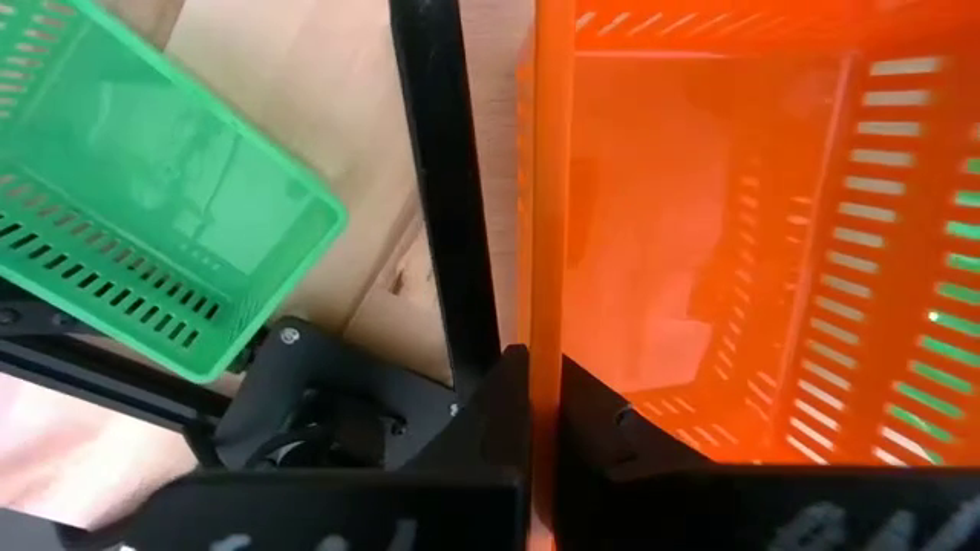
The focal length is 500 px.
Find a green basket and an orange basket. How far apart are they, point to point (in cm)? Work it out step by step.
Green basket: pixel (172, 222), depth ≈ 25.5 cm
Orange basket: pixel (760, 176), depth ≈ 20.9 cm
Offset in the image plane ≈ 27.9 cm
Depth offset = 25.5 - 20.9 = 4.6 cm
Total distance = √(offset in the image plane² + depth offset²) = √(27.9² + 4.6²) = 28.3 cm
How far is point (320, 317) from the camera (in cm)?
28.8
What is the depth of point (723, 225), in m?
0.215
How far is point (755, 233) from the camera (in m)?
0.218
